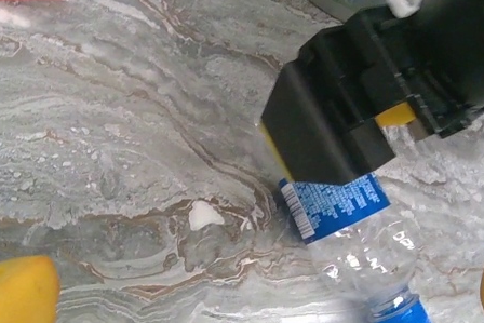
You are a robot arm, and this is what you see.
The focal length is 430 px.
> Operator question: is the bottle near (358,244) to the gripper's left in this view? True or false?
false
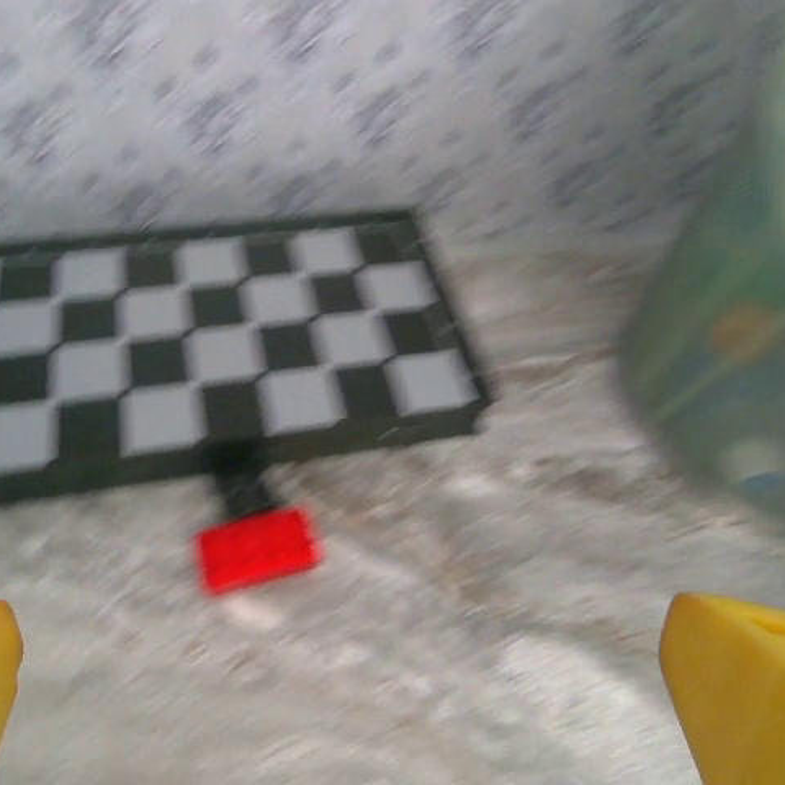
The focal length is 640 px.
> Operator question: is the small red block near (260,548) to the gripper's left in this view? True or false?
true
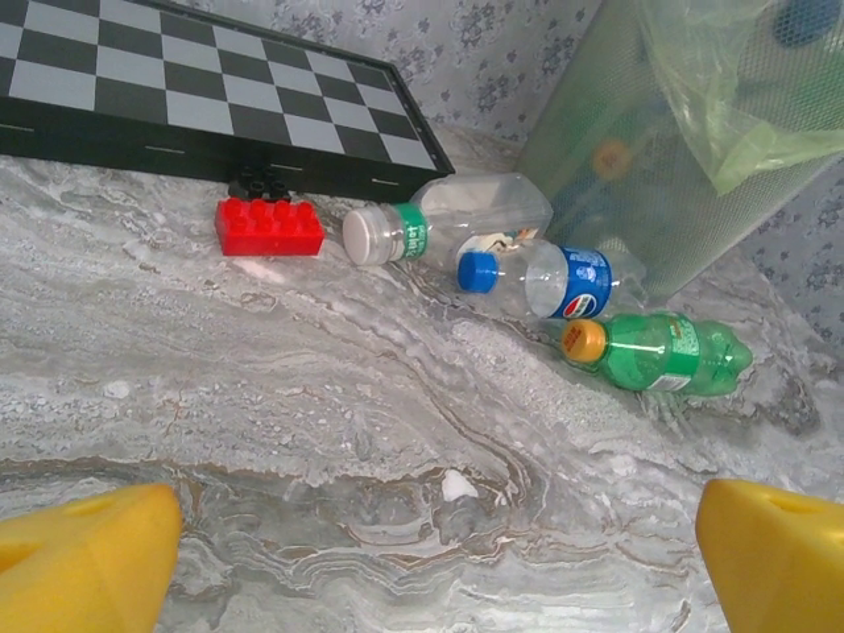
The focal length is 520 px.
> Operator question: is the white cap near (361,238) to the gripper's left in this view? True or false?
true
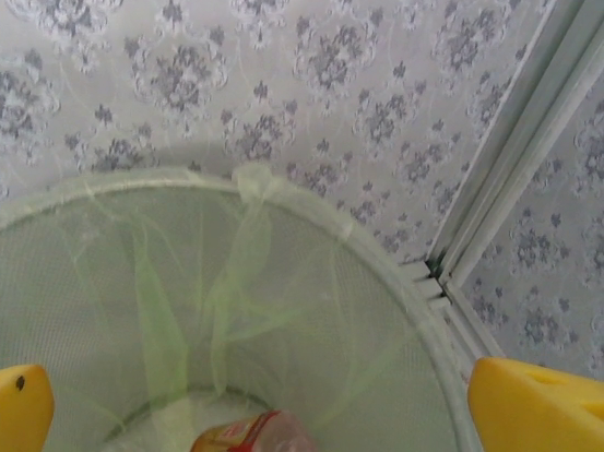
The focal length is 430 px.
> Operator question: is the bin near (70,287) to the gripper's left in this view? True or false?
true
